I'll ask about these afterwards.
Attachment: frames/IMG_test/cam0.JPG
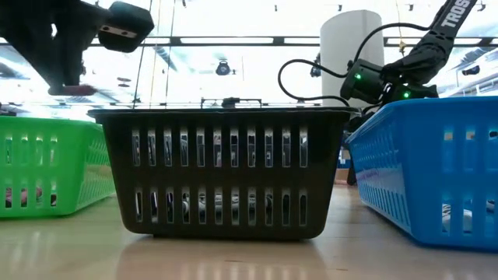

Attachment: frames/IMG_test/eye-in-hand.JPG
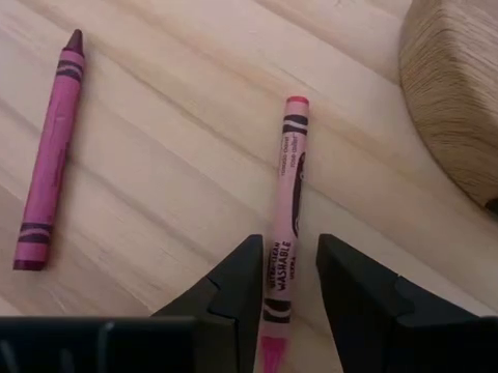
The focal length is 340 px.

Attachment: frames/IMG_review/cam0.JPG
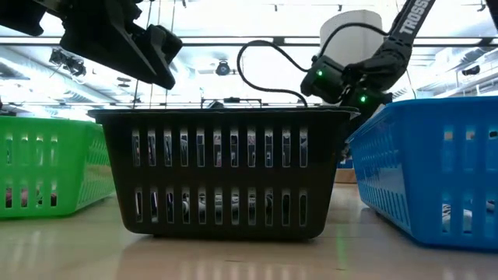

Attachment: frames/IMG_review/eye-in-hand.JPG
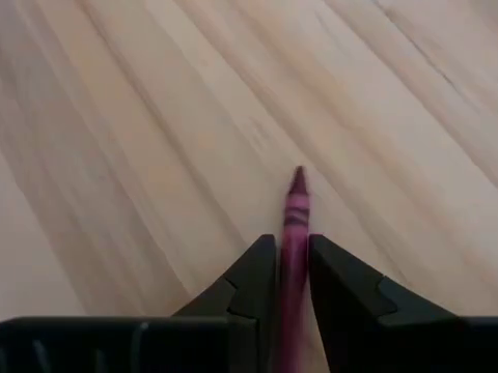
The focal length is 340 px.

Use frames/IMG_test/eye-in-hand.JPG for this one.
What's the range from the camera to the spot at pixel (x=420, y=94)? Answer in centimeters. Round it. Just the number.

10

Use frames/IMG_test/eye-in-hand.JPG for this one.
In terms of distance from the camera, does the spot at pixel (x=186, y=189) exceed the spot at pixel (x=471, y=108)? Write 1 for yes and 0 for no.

1

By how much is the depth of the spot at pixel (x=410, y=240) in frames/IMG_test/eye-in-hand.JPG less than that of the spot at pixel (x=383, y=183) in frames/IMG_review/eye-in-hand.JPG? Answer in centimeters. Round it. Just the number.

2

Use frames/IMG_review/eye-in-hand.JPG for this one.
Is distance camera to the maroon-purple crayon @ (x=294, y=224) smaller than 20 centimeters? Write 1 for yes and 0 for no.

1

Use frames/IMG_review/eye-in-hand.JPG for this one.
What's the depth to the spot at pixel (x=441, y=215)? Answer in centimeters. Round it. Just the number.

12

